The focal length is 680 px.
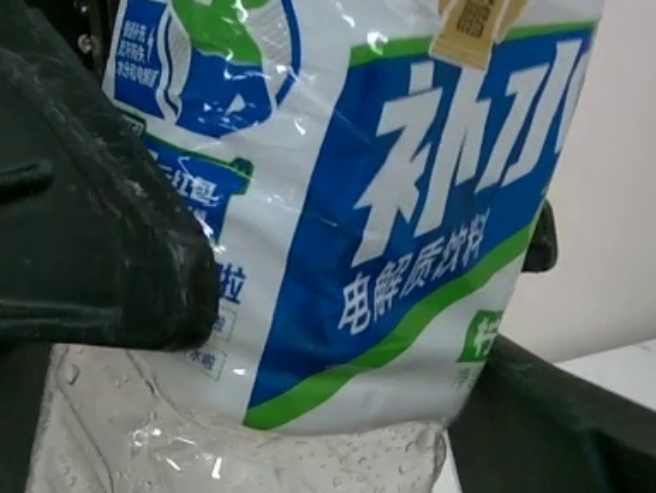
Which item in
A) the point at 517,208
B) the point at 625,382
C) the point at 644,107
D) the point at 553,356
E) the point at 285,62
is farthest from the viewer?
the point at 553,356

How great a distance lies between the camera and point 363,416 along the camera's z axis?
0.305 ft

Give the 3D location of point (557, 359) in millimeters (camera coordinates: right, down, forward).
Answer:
(246, 122, 756)

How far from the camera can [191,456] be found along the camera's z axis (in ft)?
0.342

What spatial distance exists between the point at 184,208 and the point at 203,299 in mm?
11

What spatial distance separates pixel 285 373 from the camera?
0.084m

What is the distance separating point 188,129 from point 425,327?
0.041m

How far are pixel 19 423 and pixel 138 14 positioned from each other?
0.081 meters

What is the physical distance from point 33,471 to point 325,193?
0.305ft

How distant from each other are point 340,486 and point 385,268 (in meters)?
0.044

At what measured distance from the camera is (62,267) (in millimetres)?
86

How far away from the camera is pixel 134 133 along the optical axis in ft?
0.282

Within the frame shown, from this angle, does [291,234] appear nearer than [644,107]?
Yes

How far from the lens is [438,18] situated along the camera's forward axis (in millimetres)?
76

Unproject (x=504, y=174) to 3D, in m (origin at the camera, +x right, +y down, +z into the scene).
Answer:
(0.023, -0.010, 0.092)

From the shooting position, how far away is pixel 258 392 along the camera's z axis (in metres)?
0.085

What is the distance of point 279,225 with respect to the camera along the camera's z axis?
79 millimetres

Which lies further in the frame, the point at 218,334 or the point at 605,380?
the point at 605,380

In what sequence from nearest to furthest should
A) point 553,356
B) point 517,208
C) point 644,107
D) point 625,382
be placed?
1. point 517,208
2. point 644,107
3. point 625,382
4. point 553,356

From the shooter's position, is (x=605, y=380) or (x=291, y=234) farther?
(x=605, y=380)

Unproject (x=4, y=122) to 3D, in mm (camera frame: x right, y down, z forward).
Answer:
(-47, -18, 94)

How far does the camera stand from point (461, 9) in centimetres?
7.7

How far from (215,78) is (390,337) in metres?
0.040
